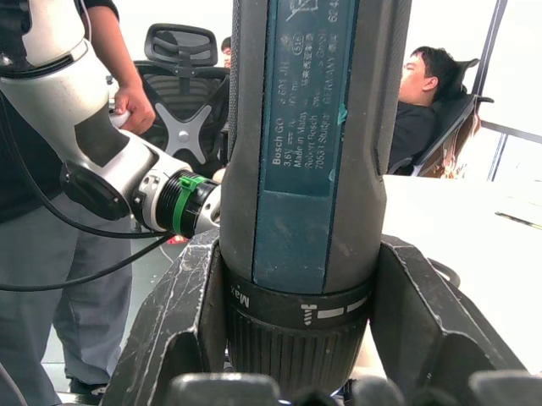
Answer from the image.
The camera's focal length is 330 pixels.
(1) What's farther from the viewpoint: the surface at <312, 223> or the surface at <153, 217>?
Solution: The surface at <153, 217>.
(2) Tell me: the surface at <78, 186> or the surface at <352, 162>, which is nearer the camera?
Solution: The surface at <352, 162>.
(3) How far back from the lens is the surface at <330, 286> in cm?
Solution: ~6.9cm.
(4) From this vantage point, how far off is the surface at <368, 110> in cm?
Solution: ~6.2cm.
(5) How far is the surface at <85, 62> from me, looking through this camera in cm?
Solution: ~23.4cm.
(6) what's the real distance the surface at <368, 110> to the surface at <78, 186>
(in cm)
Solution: ~26.8cm.
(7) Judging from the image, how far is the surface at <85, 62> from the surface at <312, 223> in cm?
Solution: ~24.2cm.
